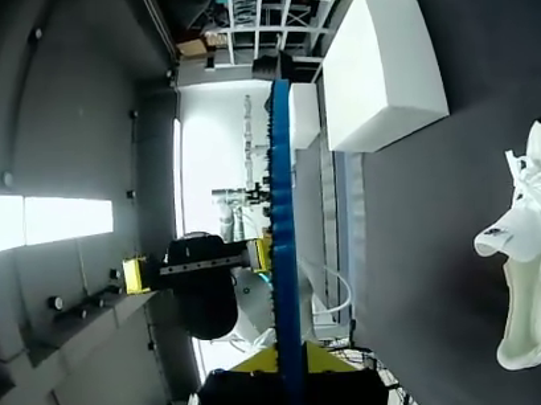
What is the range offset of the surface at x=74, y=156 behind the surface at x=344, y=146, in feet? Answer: 7.0 feet
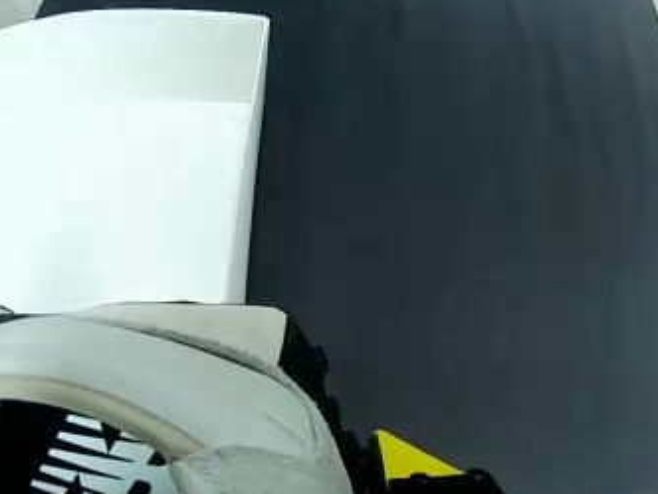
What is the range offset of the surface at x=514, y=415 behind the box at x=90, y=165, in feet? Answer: 0.6 feet
